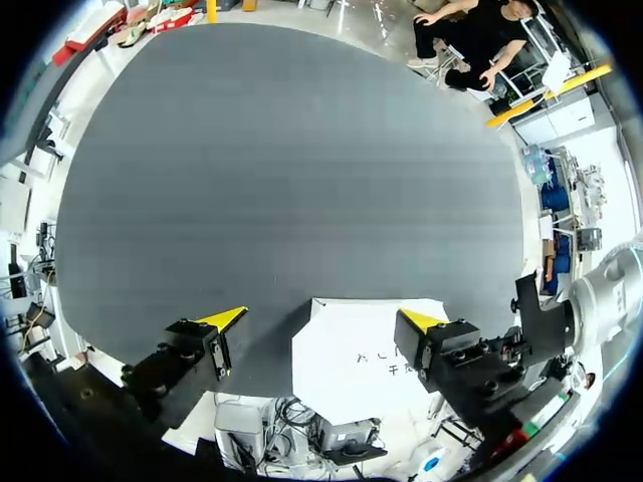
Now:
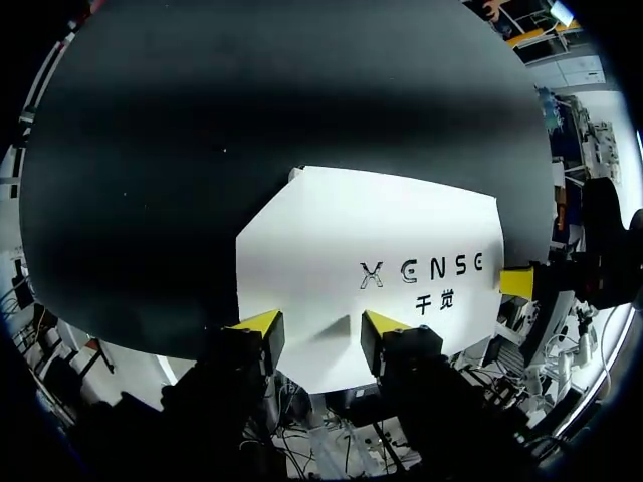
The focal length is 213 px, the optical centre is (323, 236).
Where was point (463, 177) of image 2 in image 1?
[423, 287]
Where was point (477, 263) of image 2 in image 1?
hidden
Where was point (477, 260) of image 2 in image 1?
hidden
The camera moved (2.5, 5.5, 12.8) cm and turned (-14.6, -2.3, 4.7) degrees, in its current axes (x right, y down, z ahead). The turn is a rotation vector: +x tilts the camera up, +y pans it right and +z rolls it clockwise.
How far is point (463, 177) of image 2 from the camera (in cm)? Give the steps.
In image 1: (423, 287)
Lens distortion: too large to triangulate
Estimated depth ≈ 19.3 cm
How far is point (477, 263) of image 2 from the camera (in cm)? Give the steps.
In image 1: hidden, so can't triangulate
Estimated depth ≈ 15.5 cm
